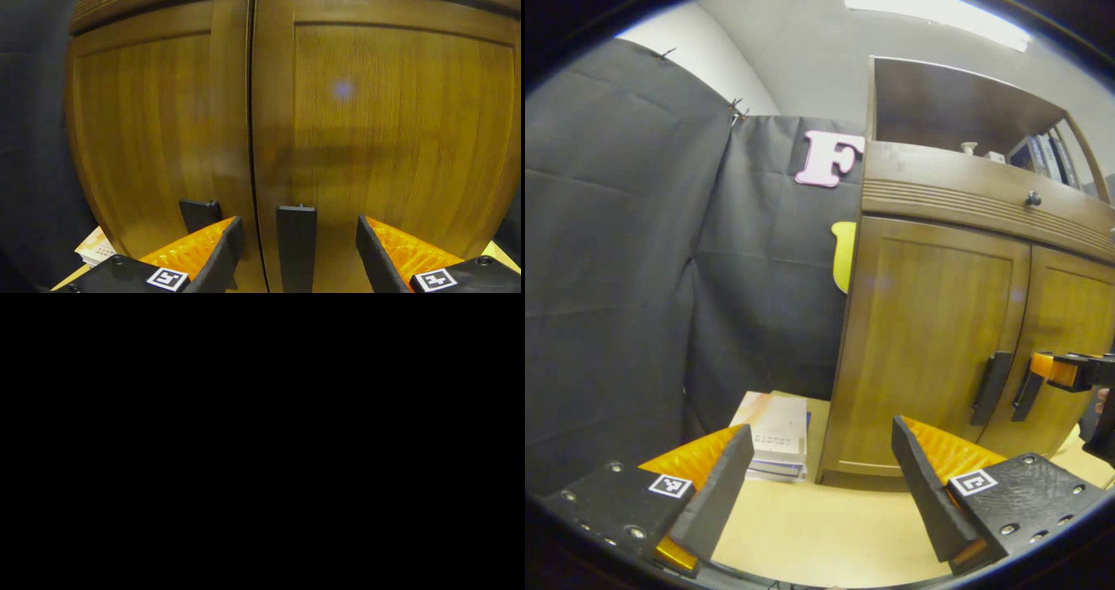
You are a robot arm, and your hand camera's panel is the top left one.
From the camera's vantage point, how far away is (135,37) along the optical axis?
0.606 feet

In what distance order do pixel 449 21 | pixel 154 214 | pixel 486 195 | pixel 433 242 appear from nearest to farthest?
pixel 449 21
pixel 486 195
pixel 433 242
pixel 154 214

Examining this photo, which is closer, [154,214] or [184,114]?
[184,114]

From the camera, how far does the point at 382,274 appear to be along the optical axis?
3.25 inches

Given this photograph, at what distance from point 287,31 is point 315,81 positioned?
0.047m

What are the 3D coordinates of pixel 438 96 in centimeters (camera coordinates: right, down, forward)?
(13.3, -4.0, 13.5)

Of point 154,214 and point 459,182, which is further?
point 154,214

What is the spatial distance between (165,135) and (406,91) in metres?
0.207

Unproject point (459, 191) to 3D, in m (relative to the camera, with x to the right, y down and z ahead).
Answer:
(0.173, 0.053, 0.151)

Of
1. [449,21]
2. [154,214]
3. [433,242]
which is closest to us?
[449,21]

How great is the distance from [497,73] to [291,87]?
0.594 ft

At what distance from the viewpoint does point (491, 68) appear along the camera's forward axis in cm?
11.0

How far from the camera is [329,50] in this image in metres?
0.149

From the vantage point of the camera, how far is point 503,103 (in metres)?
0.114

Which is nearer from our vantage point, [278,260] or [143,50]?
[143,50]

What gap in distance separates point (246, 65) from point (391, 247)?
6.57 inches

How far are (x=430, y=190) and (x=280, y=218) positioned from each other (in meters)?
0.129

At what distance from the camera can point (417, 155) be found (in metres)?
0.153

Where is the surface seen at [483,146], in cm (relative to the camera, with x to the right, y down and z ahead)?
(18.7, 0.8, 13.2)

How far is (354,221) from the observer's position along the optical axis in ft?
0.606

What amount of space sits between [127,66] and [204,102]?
0.101m

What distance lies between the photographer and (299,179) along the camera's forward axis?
18.4 cm

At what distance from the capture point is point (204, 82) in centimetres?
17.9
